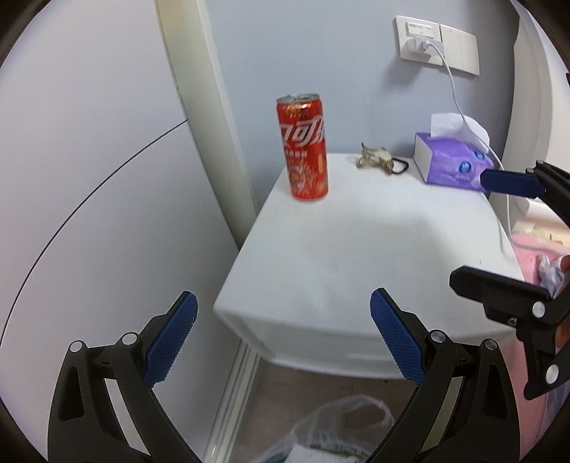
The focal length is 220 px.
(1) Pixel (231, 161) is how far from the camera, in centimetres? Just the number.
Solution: 45.5
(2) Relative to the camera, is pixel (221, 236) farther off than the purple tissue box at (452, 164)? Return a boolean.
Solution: True
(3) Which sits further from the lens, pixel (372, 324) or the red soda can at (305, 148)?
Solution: red soda can at (305, 148)
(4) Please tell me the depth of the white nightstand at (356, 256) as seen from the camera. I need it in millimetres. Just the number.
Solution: 218
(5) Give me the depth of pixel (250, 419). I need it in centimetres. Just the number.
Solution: 49.0
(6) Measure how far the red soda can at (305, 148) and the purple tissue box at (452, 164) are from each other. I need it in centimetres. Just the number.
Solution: 23.7
